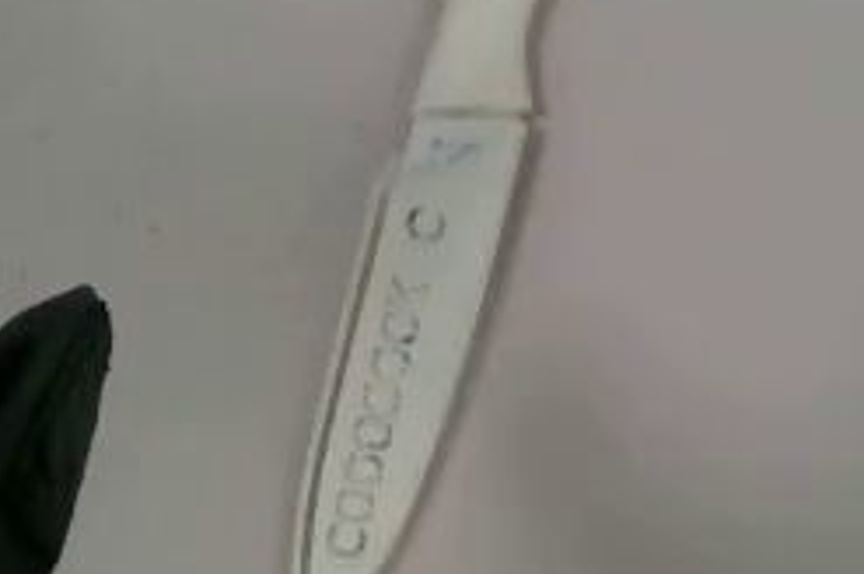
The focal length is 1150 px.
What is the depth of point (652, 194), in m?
0.237
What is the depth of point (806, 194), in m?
0.236
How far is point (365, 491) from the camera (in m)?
0.234
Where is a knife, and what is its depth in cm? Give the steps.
Location: (442, 208)
Opposite edges: (389, 166), (510, 200)
Size in pixels = √((510 - 389)² + (200 - 166)²) = 126 px
Real size ≈ 2.6 cm
Distance from the camera = focal length · real size / size in pixels = 1150 · 2.6 / 126 = 23.7 cm
